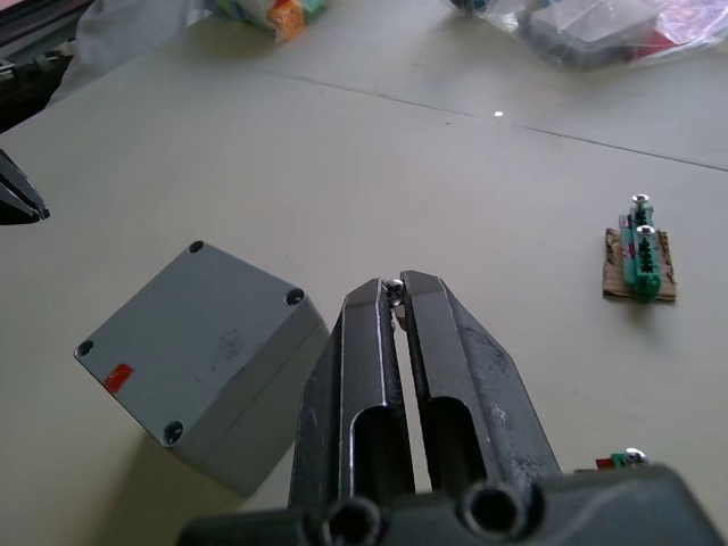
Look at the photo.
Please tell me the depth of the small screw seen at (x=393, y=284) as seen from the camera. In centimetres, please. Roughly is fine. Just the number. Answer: 10
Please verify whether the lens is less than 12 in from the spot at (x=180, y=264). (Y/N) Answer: Y
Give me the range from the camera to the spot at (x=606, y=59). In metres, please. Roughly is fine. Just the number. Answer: 0.33
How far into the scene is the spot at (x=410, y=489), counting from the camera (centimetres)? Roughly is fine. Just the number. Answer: 6
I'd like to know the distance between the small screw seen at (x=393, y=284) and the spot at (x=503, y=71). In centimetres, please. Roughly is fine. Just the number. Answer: 32
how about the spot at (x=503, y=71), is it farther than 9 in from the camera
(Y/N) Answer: Y
